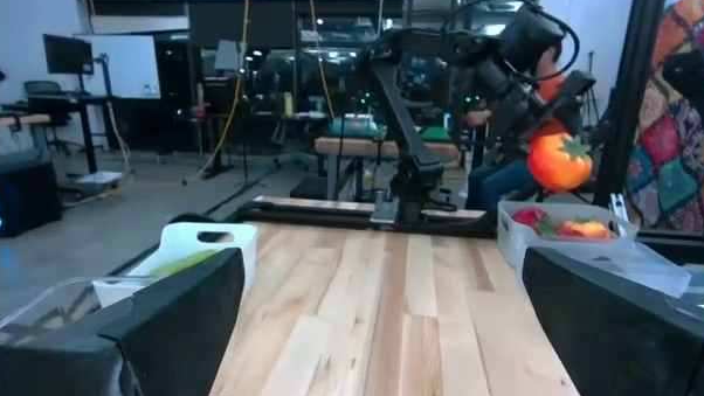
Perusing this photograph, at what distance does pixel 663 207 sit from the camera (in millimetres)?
2393

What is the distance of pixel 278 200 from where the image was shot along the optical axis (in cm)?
97.0

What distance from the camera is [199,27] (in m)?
3.99

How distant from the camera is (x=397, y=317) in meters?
0.49

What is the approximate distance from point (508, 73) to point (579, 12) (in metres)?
3.77

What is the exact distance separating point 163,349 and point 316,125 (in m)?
3.82

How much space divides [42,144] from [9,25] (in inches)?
59.62

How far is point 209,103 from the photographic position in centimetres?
406.1

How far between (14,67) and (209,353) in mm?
5282

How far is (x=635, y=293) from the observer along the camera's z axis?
75mm

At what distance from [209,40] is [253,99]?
0.78 m

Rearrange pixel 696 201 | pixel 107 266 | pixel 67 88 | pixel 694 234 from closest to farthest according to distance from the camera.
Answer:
pixel 694 234 < pixel 696 201 < pixel 107 266 < pixel 67 88

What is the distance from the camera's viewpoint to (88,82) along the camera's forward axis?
3765mm

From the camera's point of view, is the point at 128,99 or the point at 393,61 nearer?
the point at 393,61

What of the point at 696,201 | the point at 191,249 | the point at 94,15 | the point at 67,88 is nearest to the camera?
the point at 191,249

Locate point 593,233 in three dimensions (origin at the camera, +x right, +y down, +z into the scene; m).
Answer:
(0.405, 0.059, 0.633)

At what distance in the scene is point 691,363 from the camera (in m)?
0.06

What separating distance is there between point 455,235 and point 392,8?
385.1 centimetres

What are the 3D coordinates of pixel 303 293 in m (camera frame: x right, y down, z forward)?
(-0.070, 0.139, 0.546)

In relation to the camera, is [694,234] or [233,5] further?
[233,5]

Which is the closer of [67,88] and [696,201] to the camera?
[696,201]

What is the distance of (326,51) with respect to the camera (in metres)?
4.17

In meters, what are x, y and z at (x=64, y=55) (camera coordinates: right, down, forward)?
(-2.515, -1.249, 3.280)
